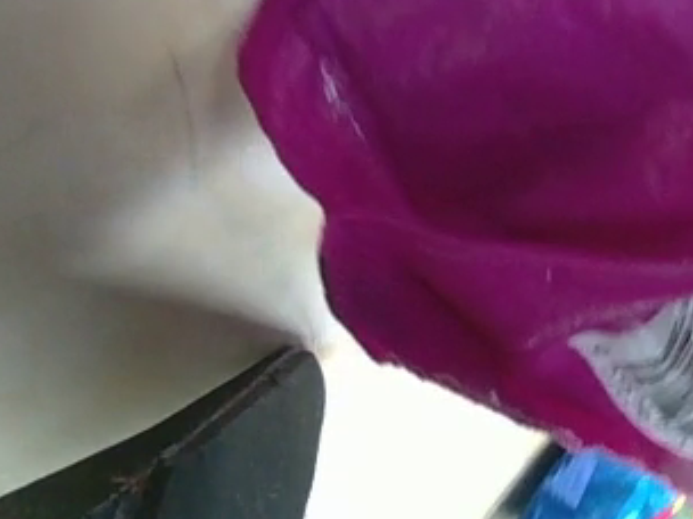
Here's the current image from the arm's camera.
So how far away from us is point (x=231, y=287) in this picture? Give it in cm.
It's roughly 13.6 centimeters from the lens.
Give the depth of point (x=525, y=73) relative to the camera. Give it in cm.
Somewhere near 10.7 centimeters.
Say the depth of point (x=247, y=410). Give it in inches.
It's roughly 4.8 inches from the lens.
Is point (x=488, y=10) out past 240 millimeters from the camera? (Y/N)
N
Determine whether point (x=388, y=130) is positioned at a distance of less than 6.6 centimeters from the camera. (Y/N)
N
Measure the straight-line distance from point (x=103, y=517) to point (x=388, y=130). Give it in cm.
5.1 centimeters
